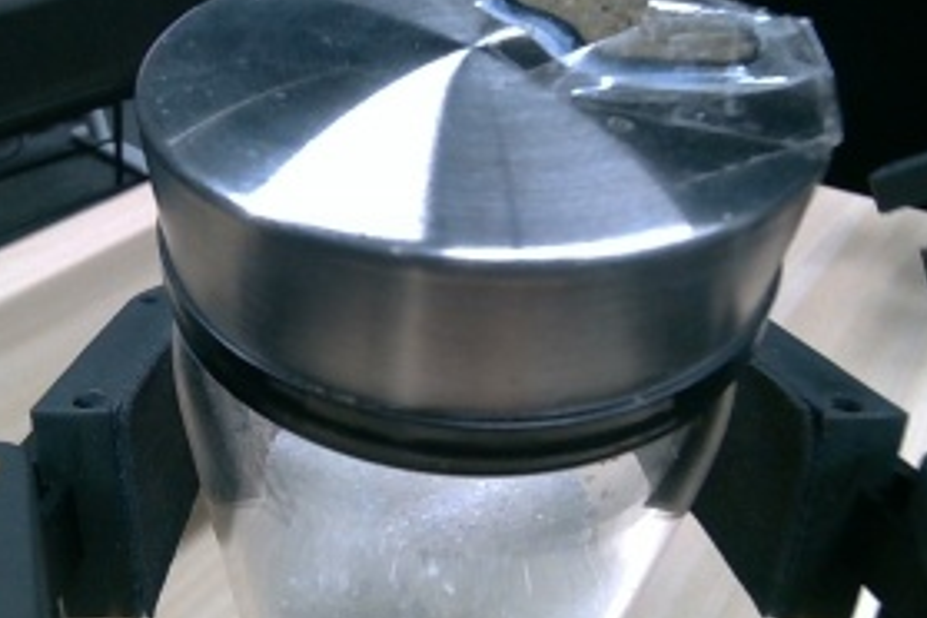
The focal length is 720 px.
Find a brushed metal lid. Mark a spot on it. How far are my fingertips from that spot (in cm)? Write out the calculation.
Where the fingertips would meet: at (430, 340), depth ≈ 11.4 cm
Brushed metal lid: at (490, 144), depth ≈ 5.8 cm
Forward = object depth − fingertip depth = 5.8 − 11.4 = -5.6 cm
Right of the fingertips ≈ 0.0 cm
Down from the fingertips ≈ -1.9 cm
Distance = √(forward² + right² + down²) = √((-5.6)² + 0.0² + (-1.9)²) = 5.9 cm
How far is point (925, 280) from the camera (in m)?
0.346
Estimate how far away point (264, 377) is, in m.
0.062
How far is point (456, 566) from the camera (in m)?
0.070
